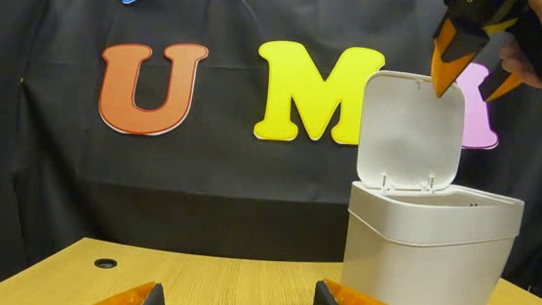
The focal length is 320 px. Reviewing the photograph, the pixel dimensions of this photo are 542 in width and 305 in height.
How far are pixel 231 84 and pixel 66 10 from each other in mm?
582

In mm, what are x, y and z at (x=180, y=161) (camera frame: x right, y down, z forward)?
(-211, 23, 710)

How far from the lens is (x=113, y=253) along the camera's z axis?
0.600m

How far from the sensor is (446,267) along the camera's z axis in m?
0.254

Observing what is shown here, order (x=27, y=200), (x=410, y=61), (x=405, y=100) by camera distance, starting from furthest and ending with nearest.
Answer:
(x=410, y=61), (x=27, y=200), (x=405, y=100)

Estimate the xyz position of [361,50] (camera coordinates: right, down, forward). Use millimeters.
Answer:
(246, -312, 774)

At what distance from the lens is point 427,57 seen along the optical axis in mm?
799

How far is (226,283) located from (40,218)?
1.840ft

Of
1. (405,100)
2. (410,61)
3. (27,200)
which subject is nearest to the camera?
(405,100)

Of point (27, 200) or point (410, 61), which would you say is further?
point (410, 61)

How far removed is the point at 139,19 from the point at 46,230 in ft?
2.335

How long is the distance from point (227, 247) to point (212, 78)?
464 millimetres

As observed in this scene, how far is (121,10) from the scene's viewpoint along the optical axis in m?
0.718

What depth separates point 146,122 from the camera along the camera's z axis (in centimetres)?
71.1

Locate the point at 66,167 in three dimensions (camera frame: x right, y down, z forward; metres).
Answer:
(-0.521, 0.039, 0.674)

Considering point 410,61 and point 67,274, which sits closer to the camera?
point 67,274

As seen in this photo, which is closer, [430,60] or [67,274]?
[67,274]

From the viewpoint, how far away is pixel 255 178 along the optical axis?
0.718 m

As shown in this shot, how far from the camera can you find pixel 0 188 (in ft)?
1.878

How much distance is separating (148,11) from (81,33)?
206 millimetres

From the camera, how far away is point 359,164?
42.7 cm

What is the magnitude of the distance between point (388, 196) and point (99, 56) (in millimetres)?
776

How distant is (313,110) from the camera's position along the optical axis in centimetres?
74.6
